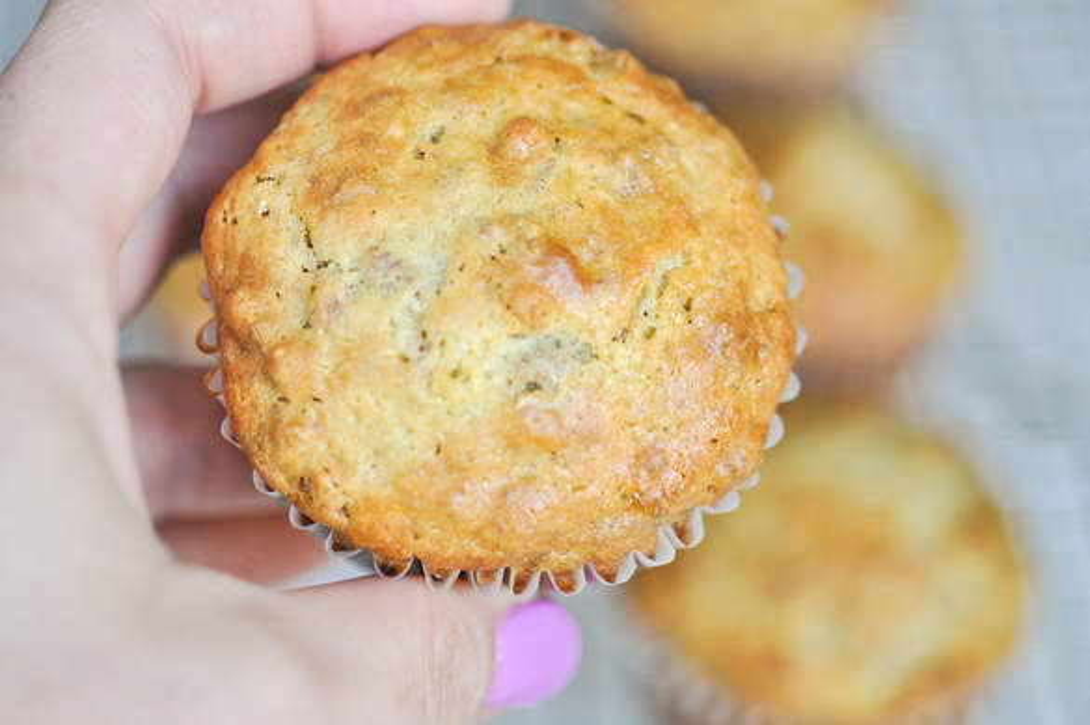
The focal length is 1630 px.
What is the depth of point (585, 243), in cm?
18.7
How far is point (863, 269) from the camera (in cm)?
30.5
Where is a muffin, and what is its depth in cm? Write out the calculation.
Position in the image: (500, 302)
Opposite edges: (204, 235), (785, 375)
Size in pixels = √((785 − 204)² + (375 − 235)²) = 598 px
Real size ≈ 7.0 cm
Distance = focal length × real size ÷ size in pixels = 1630 × 7.0 ÷ 598 = 19.1 cm
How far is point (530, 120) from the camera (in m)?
0.194
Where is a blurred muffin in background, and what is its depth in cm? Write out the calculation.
Position in the image: (852, 239)
Opposite edges: (807, 109), (897, 366)
Size in pixels = √((897 − 807)² + (366 − 109)²) = 272 px
Real size ≈ 5.2 cm
Distance = focal length × real size ÷ size in pixels = 1630 × 5.2 ÷ 272 = 31.2 cm
